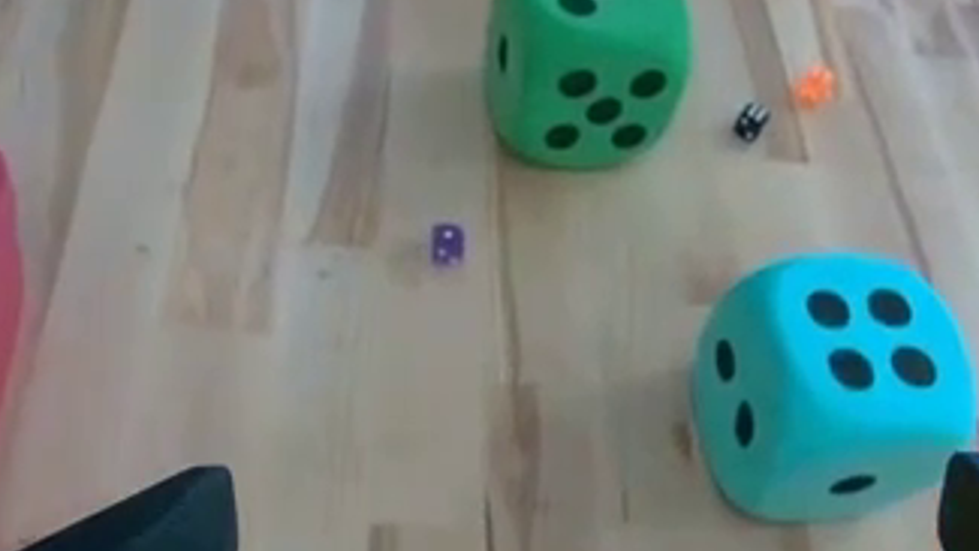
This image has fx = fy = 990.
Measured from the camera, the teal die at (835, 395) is 336 mm away.
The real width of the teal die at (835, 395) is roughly 103 mm.
